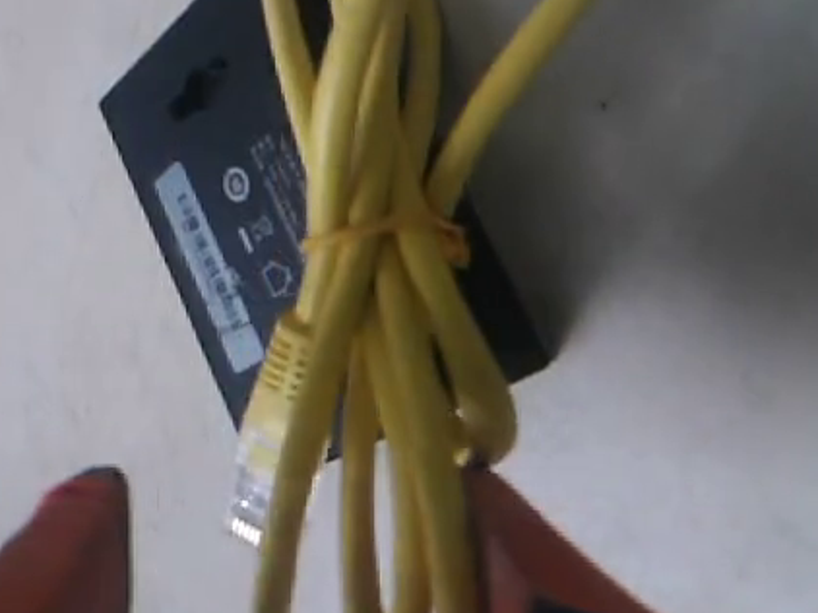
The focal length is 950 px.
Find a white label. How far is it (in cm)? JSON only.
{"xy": [214, 276], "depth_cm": 17.1}
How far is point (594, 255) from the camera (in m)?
0.147
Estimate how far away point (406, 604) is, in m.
0.112
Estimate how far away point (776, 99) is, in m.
0.127
